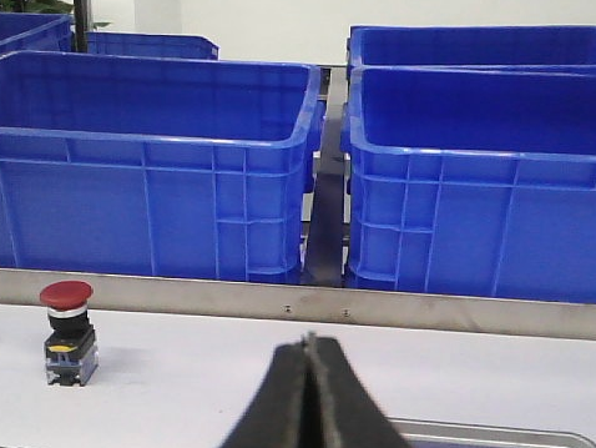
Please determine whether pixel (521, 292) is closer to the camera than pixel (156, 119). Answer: Yes.
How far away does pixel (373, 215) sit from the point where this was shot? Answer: Approximately 562 mm.
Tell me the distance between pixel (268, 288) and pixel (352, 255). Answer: I get 89 mm.
